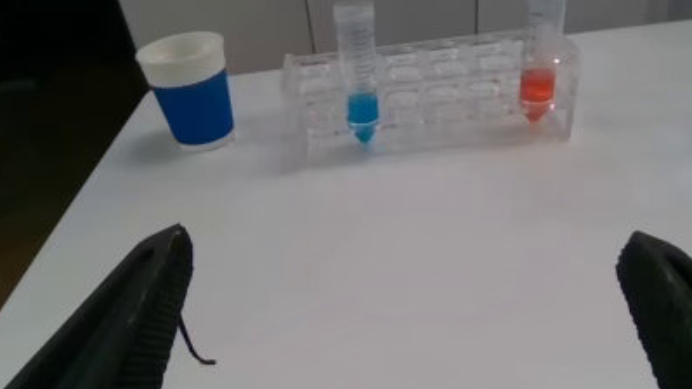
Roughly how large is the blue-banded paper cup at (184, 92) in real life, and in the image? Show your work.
Real size: about 10.6 cm
Edge pixels: (177, 35), (192, 149)
Size in pixels = sqrt((192 - 177)^2 + (149 - 35)^2) = 115 px
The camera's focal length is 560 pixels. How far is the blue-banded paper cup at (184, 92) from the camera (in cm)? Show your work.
Depth = focal length * real size / size in pixels = 560 * 10.6 / 115 = 51.6 cm
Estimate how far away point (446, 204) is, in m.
0.421
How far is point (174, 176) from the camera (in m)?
0.502
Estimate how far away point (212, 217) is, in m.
0.446
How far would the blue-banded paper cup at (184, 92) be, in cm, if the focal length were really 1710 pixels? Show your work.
Depth = focal length * real size / size in pixels = 1710 * 10.6 / 115 = 157.6 cm
